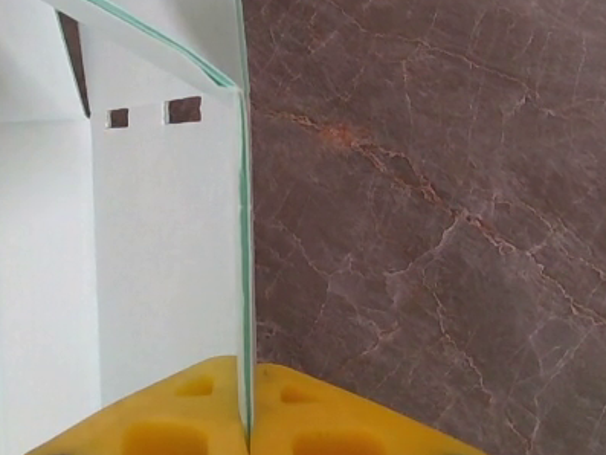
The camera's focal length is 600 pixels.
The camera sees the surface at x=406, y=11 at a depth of 26.2 cm.
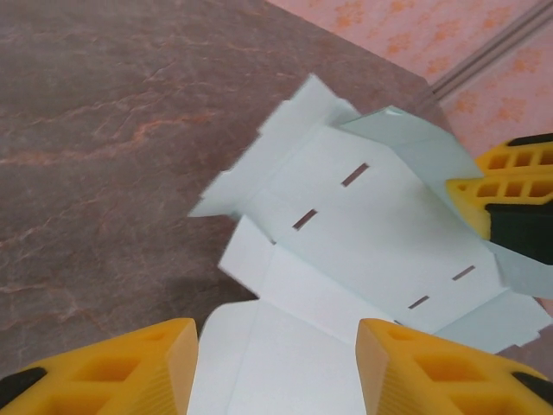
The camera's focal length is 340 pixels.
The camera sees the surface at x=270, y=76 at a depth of 41.3 cm.
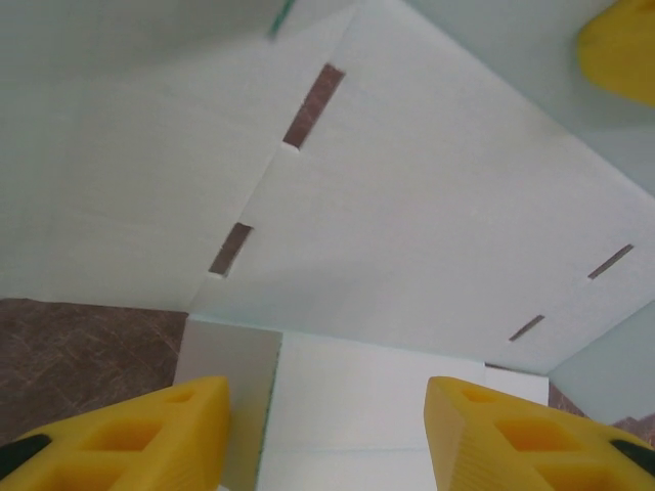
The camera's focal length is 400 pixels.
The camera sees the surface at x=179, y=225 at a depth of 10.0 cm.
